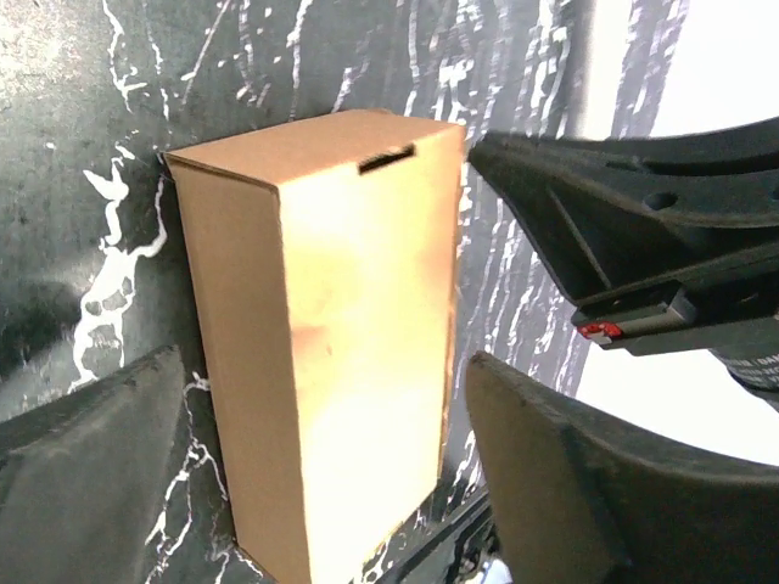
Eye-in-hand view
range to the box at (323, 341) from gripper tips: 13 millimeters
